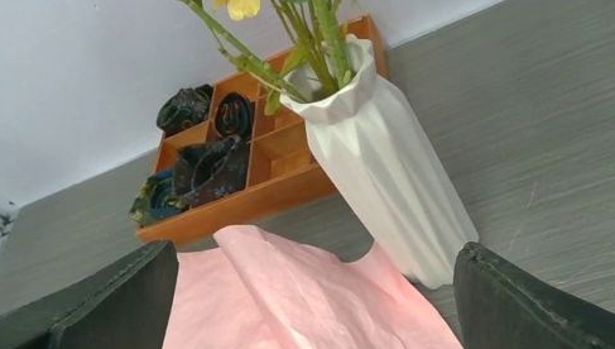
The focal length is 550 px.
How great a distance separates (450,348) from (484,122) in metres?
0.261

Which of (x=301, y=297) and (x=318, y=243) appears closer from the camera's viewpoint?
(x=301, y=297)

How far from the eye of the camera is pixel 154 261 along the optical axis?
0.435ft

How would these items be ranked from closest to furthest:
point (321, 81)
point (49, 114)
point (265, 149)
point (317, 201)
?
point (321, 81)
point (317, 201)
point (265, 149)
point (49, 114)

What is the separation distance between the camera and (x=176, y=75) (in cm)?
83.6

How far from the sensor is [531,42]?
631 millimetres

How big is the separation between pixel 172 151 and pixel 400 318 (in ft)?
1.536

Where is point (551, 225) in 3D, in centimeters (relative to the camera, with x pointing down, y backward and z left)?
(4.6, -47.7, -21.6)

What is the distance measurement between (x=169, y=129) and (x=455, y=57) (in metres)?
0.415

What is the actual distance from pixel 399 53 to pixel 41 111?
57.8cm

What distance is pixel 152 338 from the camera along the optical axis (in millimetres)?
130

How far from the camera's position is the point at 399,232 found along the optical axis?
427 mm

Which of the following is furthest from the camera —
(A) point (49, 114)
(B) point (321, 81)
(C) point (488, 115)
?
(A) point (49, 114)

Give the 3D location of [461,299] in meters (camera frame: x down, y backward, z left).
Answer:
(0.033, -0.141, -0.040)

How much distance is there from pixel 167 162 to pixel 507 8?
0.508 metres

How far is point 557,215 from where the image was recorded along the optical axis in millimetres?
480

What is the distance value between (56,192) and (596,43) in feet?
2.899

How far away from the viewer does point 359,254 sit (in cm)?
56.4

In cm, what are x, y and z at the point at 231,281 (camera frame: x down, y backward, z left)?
(12.3, -63.1, 8.7)

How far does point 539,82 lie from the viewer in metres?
0.586

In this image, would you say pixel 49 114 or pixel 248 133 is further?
pixel 49 114

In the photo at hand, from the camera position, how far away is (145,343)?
0.126 meters

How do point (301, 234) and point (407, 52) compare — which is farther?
point (407, 52)
